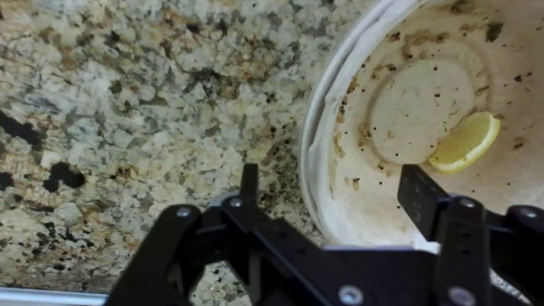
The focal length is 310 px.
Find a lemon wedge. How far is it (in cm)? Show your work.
Pixel: (465, 142)
Endpoints: (452, 130), (479, 156)
Apparent size = sqrt((479 - 452)**2 + (156 - 130)**2) = 37 px
Actual size ~ 2.6 cm
Depth = focal length * actual size / apparent size = 310 * 2.6 / 37 = 21.8 cm
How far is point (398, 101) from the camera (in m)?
0.222
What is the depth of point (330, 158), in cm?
19.8
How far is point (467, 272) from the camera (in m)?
0.076
